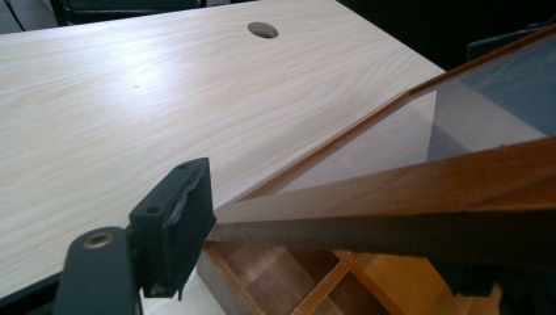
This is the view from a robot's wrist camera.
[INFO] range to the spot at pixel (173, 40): 37 cm
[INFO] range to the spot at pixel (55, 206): 21 cm
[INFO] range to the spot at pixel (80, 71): 30 cm
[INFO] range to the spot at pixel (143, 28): 37 cm
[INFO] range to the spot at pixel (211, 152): 27 cm
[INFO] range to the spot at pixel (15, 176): 21 cm
